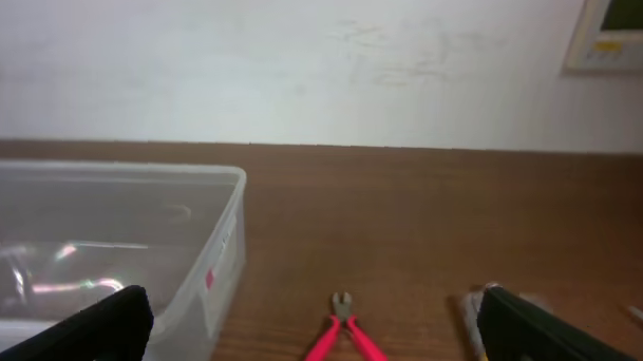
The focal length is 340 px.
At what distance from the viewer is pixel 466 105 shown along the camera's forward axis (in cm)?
58.4

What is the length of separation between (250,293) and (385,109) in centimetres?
39.9

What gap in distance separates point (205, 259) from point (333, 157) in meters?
0.389

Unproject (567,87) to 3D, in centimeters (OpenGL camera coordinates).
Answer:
(39.9, 15.2, -55.9)

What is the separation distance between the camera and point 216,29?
0.548 metres

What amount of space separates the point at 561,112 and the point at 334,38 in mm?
400

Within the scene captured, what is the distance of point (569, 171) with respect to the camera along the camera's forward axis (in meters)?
0.545

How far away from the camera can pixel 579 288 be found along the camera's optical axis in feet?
1.080

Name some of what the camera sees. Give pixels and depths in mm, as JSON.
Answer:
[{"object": "red pliers", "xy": [366, 344], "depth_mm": 264}]

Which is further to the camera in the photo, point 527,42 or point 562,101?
point 562,101

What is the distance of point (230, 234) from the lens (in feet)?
0.915

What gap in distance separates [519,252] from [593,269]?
0.220 feet

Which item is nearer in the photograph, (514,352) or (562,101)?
(514,352)

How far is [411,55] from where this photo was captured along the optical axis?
1.809ft

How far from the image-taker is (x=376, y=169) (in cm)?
55.1

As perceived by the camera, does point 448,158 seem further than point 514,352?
Yes

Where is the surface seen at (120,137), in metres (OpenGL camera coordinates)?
(-0.388, 0.083, -0.648)

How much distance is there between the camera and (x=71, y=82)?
0.603 meters
